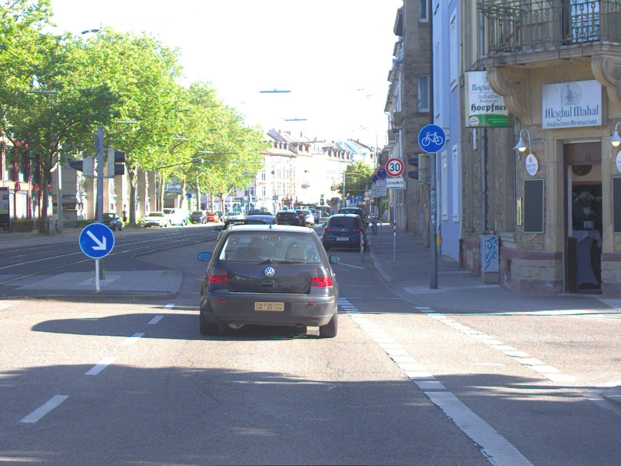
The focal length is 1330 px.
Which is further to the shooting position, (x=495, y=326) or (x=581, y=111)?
(x=581, y=111)

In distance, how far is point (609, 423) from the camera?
33.3 feet

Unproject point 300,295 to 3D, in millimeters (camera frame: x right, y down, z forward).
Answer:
(-118, 723, 15444)

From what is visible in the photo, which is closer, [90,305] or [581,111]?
[90,305]

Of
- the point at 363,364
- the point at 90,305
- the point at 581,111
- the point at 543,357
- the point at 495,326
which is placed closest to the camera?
the point at 363,364

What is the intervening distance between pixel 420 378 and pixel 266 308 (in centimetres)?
311

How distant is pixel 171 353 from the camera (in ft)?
47.7

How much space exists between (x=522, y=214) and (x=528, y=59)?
17.2ft

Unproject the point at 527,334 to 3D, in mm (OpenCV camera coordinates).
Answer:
(2840, 1324, 17443)

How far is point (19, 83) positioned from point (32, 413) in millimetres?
60489

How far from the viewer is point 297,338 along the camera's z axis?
16.5 meters

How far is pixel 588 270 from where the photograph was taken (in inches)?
964

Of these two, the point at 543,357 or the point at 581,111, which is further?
the point at 581,111

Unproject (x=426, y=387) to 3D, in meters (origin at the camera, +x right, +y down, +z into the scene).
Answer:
(1.05, 1.40, 12.12)

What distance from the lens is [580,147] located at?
24219 mm

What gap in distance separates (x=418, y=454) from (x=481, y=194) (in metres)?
27.1

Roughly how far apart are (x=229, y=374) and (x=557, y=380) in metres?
3.17

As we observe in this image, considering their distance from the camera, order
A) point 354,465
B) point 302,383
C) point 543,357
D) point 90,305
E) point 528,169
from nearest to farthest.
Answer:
point 354,465
point 302,383
point 543,357
point 90,305
point 528,169

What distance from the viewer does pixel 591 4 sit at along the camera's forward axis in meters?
24.3

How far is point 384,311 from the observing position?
21.8 metres

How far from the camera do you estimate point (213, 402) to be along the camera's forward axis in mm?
10851

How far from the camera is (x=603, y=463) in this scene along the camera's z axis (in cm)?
842

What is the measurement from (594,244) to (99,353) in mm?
14898
